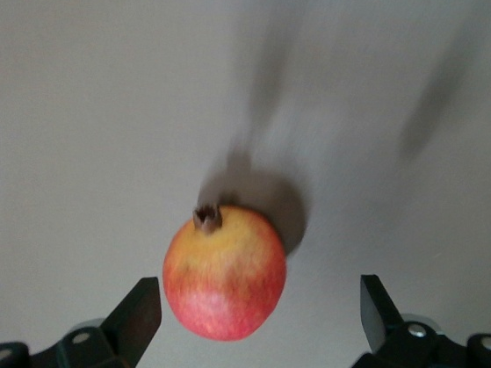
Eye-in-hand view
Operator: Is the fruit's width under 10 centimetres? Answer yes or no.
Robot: yes
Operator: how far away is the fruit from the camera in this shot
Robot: 17.7 centimetres
